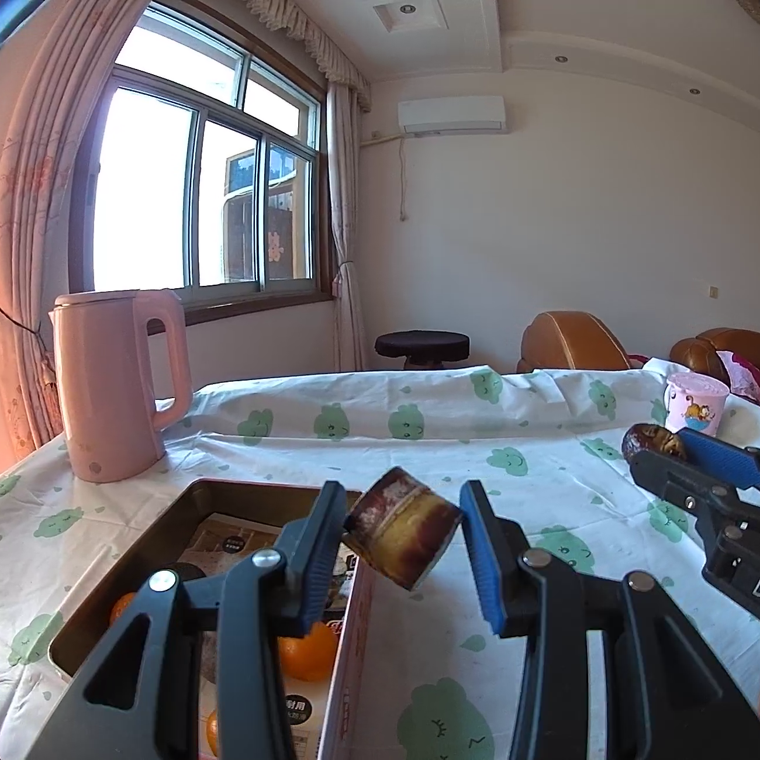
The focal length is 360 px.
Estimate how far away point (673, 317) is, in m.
2.046
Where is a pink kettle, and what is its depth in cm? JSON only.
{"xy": [114, 425], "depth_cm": 30.3}
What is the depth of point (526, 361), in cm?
201.7
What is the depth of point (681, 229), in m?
1.817
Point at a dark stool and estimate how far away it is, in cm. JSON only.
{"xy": [427, 349], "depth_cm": 206.6}
